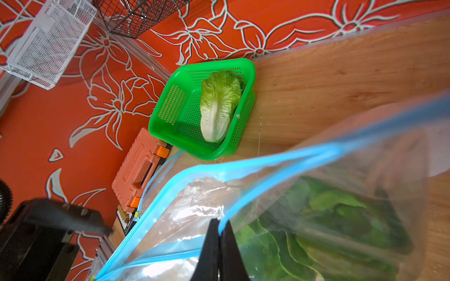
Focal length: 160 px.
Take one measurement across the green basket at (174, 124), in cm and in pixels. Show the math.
Physical size ~ 26.5 cm
Opposite edges: (185, 151), (227, 60)
Size in pixels = sqrt((227 - 185)**2 + (151 - 60)**2) = 100 px
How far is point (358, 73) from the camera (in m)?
0.33
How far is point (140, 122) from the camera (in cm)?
76.7
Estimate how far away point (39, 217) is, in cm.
16.2
